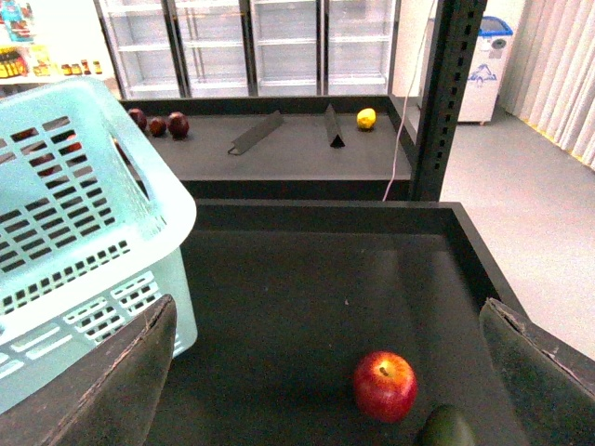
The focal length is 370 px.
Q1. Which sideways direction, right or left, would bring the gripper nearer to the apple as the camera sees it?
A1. Right.

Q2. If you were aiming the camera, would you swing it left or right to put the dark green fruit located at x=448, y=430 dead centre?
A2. Right.

